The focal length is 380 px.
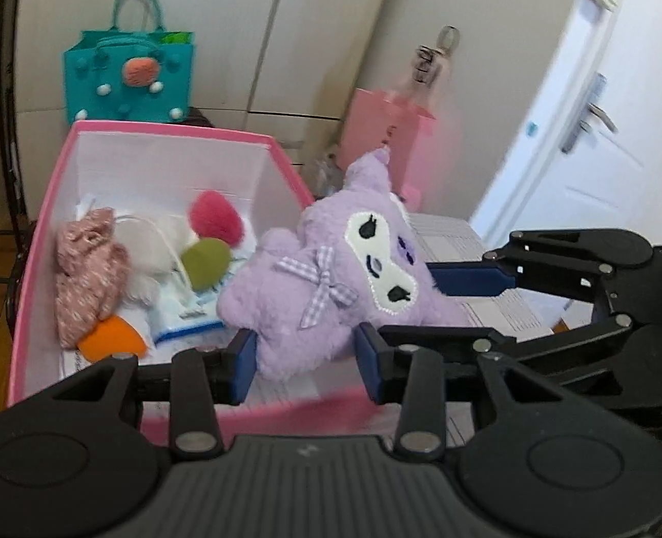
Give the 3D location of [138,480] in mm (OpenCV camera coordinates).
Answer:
(-29, 33, 47)

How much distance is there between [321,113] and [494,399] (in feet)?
4.172

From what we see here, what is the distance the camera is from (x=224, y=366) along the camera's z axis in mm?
109

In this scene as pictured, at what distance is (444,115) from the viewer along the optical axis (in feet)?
2.913

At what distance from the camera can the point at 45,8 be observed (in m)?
0.559

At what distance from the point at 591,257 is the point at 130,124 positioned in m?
0.375

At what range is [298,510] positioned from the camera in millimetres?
46

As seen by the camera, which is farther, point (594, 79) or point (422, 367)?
point (594, 79)

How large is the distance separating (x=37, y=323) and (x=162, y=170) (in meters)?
0.228

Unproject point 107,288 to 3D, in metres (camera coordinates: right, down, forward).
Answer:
(-0.140, 0.014, 0.211)

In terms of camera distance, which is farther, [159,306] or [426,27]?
[426,27]

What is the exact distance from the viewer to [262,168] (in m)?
0.394

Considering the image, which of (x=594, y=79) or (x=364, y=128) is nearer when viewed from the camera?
(x=594, y=79)

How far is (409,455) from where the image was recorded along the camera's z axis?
59 mm

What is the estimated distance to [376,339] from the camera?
132 mm

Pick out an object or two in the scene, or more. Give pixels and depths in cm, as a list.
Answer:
- open pink box (46, 213): 19.3 cm
- plush (333, 280): 15.5 cm

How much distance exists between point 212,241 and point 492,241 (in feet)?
2.630

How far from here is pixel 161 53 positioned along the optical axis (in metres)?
0.665
